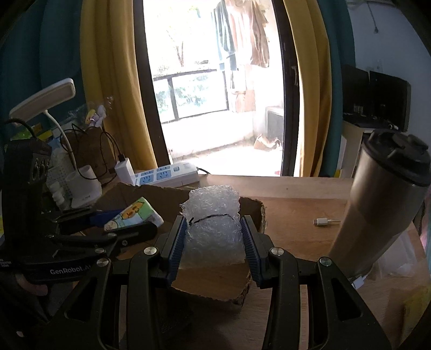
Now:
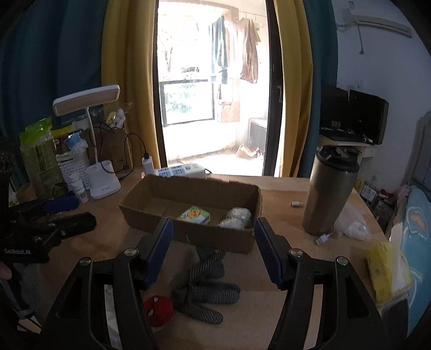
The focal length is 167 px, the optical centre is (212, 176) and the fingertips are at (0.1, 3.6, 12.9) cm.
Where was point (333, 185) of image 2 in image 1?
[389, 204]
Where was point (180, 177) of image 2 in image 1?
[151, 186]
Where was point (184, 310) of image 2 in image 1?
out of view
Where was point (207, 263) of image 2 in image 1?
[165, 326]
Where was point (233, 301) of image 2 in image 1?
out of view
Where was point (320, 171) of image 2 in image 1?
[371, 177]
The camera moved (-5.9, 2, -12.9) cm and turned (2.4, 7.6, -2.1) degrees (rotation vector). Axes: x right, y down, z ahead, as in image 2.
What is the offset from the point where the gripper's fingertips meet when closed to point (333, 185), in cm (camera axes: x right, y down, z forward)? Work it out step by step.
Same point in image 1: (389, 204)
Lens distortion: too large to triangulate
Depth by eye ≈ 21.3 cm
Right of the camera ≈ 19.0 cm
Down from the camera ≈ 1.5 cm
Offset = (right, down, depth) - fingertips = (19.0, 1.5, 21.3) - (0.1, 3.6, 12.9) = (18.9, -2.1, 8.4) cm
If I closed now, would that point be between the fingertips? no
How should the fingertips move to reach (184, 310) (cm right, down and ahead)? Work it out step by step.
Same point in image 1: out of view, so can't triangulate
Depth by eye ≈ 17.0 cm
Right of the camera ≈ -3.9 cm
Down from the camera ≈ 18.3 cm
Offset = (right, down, depth) - fingertips = (-3.9, 18.3, 17.0) - (0.1, 3.6, 12.9) = (-4.0, 14.7, 4.1) cm
If I closed now, would that point be between the fingertips? no
